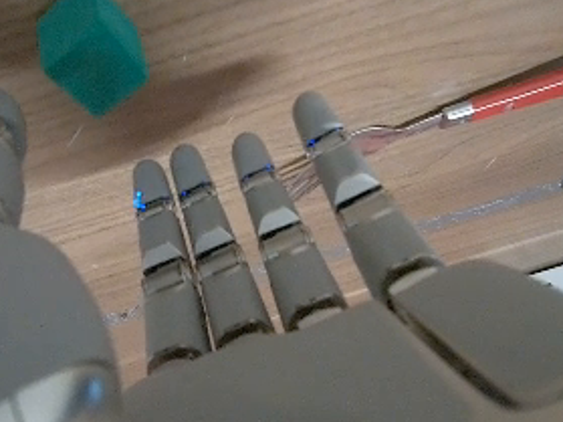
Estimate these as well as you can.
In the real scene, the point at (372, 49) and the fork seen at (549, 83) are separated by 116 mm, point to point.
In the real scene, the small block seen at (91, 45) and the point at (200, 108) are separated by 74 mm, point to point.
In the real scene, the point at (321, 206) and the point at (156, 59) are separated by 166 mm, point to point.
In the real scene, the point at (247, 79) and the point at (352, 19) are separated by 49 mm, point to point.
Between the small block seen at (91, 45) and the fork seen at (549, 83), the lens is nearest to the small block.
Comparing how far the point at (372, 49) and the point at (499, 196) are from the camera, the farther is the point at (499, 196).
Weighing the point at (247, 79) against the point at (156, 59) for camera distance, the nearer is the point at (156, 59).
